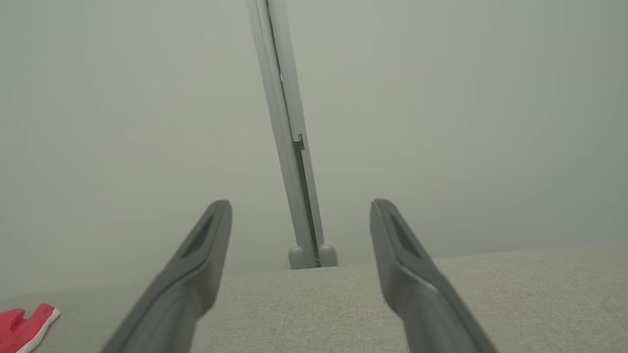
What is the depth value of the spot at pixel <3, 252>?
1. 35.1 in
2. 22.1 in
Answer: 1
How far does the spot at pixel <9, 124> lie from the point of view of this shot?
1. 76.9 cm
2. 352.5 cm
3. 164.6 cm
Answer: 1
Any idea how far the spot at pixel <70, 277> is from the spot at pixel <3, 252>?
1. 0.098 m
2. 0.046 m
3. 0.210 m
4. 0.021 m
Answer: 3
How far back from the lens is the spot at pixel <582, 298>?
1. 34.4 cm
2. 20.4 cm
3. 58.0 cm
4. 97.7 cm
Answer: 1
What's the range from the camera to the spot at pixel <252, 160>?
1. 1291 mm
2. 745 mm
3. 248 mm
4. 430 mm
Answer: 2
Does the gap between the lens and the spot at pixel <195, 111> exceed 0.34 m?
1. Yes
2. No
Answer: 1
